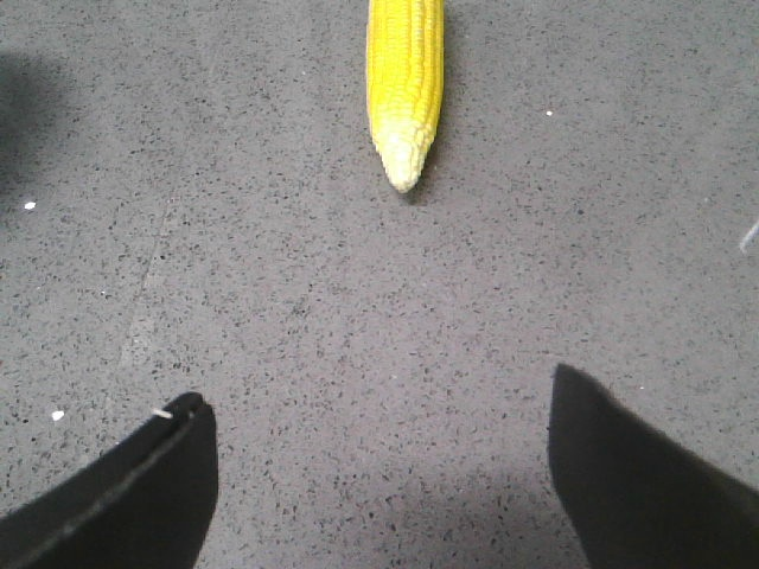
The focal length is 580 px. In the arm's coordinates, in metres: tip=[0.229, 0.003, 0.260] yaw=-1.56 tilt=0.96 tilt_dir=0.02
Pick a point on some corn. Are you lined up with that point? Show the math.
Corn: pixel (404, 30)
Spot straight below the gripper: (400, 557)
Gap right in the picture ≈ 0.013 m
Gap up in the picture ≈ 0.279 m
Picture right, in the arm's axes = (cos(yaw), sin(yaw)) = (cos(-1.56), sin(-1.56)) = (0.011, -1.000)
Picture up, in the arm's axes = (-sin(yaw), cos(yaw)) = (1.000, 0.011)
Move = gap right × picture right + gap up × picture up = 0.013 × (0.011, -1.000) + 0.279 × (1.000, 0.011) = (0.279, -0.010) m
Target = tip + move = (0.229, 0.003) + (0.279, -0.010) = (0.508, -0.007) m
Distance to move = √(0.279² + (-0.010)²) = 0.279 m
Lined up (within 0.02 m)? 0.279 ≥ 0.02, so no
